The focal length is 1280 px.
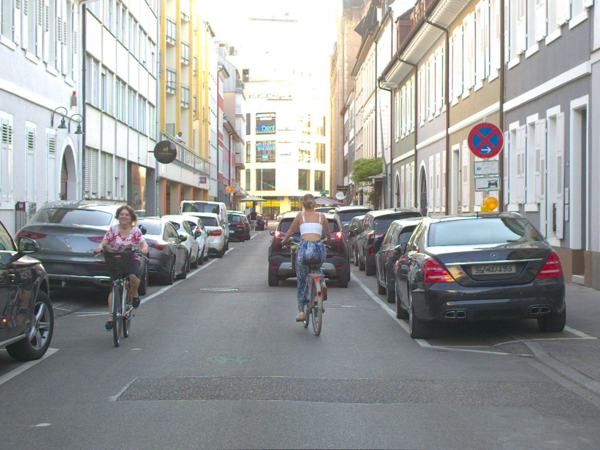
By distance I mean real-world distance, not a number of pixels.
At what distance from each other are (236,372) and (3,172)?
51.6 ft

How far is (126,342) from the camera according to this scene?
583 inches

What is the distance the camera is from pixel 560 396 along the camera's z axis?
1093 centimetres

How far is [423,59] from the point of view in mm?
53678

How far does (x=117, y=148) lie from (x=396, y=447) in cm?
3527

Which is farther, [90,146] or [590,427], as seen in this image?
[90,146]

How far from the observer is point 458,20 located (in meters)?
42.6

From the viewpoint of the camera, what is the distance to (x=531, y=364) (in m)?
13.4

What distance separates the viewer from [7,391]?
11.1m

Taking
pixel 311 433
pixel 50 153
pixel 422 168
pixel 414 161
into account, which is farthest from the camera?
pixel 414 161

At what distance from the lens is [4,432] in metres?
8.89

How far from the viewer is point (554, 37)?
1060 inches

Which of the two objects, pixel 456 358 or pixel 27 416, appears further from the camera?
pixel 456 358

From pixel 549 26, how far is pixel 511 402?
18.4 m

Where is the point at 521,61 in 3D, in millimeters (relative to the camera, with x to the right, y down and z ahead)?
(5429, -3971, 31370)

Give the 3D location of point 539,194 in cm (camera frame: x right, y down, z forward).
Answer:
(544, -70, 2908)

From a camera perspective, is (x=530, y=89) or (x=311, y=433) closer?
(x=311, y=433)

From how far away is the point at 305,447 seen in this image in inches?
326

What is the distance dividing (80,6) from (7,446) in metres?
29.4

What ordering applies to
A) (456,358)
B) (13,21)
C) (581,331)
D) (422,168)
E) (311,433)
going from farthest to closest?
(422,168), (13,21), (581,331), (456,358), (311,433)

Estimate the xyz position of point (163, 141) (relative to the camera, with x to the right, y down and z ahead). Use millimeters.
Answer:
(-6076, -3690, 57199)

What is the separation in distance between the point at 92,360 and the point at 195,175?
61.6 metres

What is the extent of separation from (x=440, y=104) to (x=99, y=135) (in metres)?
15.9
